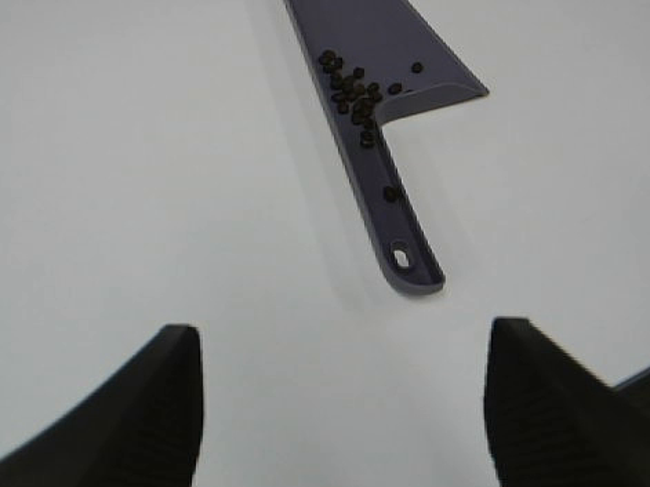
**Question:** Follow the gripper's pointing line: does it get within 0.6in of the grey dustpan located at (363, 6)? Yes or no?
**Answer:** no

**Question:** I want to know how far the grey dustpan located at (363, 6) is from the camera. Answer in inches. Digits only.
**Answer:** 21

